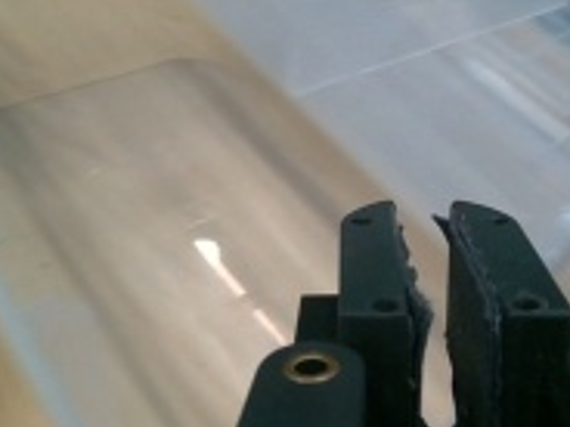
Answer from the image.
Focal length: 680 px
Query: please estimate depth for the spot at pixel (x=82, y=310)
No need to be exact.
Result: 12 in
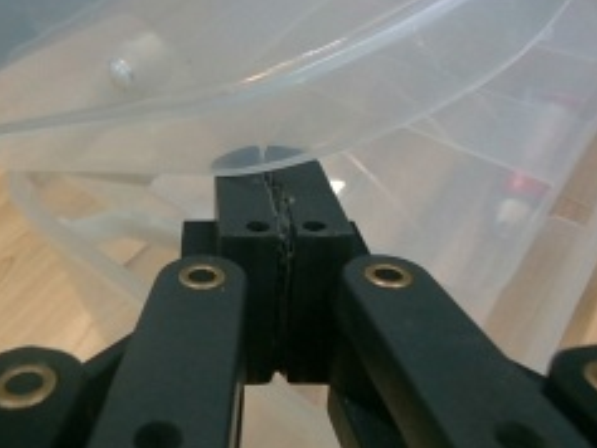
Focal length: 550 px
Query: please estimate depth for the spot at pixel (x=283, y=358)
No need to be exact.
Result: 4 in
